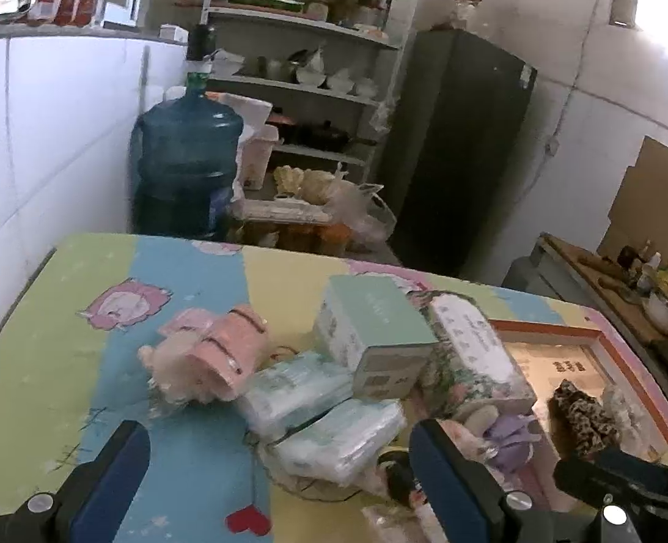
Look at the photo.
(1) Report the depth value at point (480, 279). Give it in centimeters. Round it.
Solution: approximately 232 centimeters
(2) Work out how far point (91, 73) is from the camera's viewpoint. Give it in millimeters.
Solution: approximately 426 millimeters
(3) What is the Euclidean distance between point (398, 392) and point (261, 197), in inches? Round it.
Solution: approximately 46 inches
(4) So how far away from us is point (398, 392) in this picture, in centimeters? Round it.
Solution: approximately 29 centimeters
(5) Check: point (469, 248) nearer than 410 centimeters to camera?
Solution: yes
